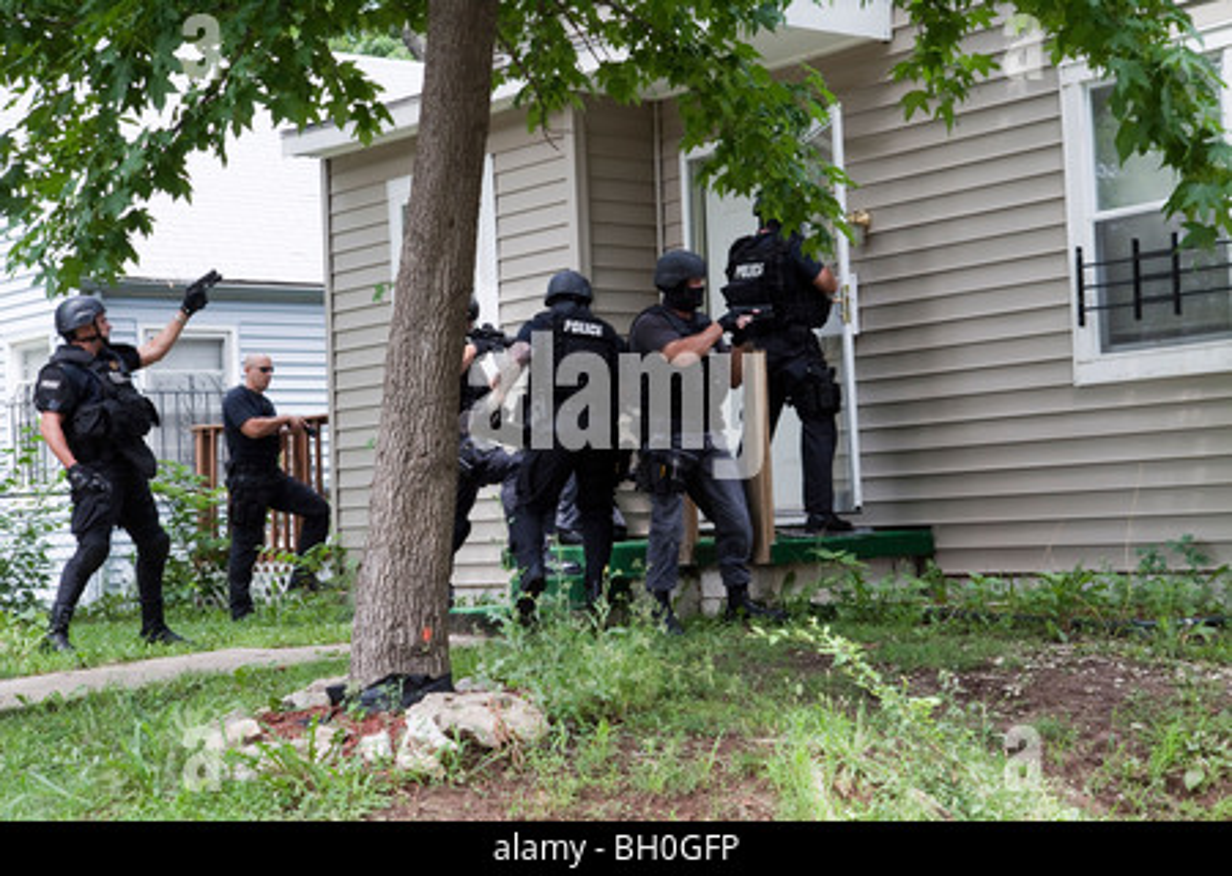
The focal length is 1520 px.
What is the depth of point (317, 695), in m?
5.828
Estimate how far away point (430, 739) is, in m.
4.781
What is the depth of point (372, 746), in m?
4.805
